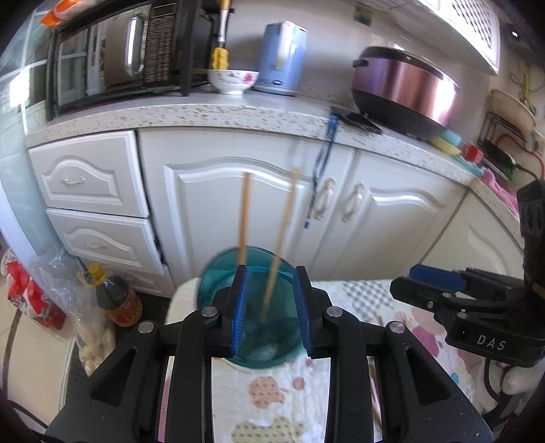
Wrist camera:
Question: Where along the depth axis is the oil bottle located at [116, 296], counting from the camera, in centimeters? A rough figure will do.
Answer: 52 centimeters

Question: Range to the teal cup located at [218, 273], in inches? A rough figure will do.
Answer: 8 inches

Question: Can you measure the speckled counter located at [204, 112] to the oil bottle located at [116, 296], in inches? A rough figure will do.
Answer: 24 inches

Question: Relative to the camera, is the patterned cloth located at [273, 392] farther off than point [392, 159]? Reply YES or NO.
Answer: NO

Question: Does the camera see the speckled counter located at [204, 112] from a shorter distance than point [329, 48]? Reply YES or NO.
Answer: YES

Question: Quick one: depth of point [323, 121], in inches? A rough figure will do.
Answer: 13 inches

